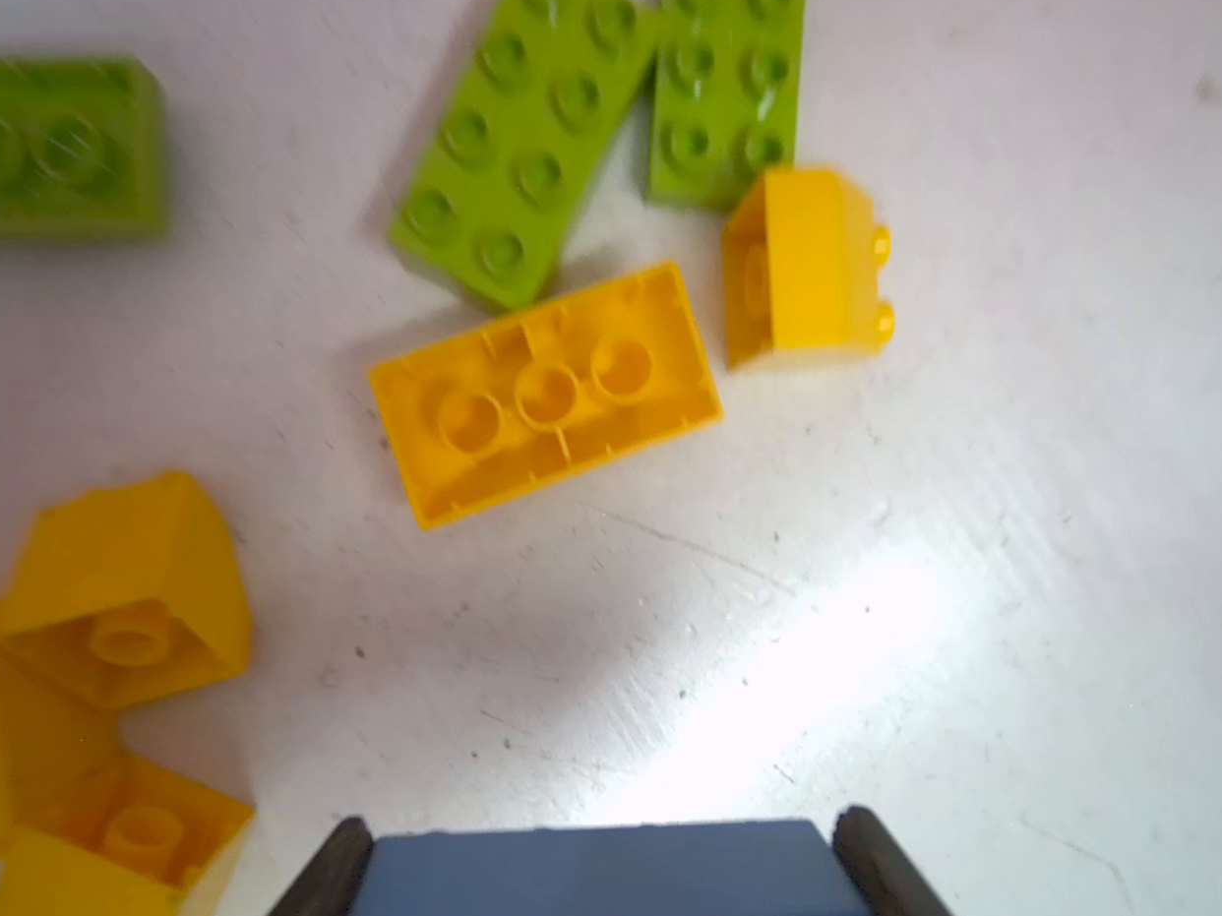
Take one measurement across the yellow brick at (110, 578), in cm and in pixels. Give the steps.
True size: about 4.2 cm
Edge pixels: (90, 493), (141, 701)
Size in pixels = sqrt((141 - 90)^2 + (701 - 493)^2) = 214 px
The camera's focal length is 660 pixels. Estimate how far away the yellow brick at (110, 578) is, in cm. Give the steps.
Distance from the camera = focal length * true size / size in pixels = 660 * 4.2 / 214 = 13.0 cm
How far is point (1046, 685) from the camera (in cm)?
16.1
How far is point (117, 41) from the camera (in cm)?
14.5
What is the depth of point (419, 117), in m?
0.149
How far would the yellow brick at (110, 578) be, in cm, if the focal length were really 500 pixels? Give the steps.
Distance from the camera = focal length * true size / size in pixels = 500 * 4.2 / 214 = 9.8 cm
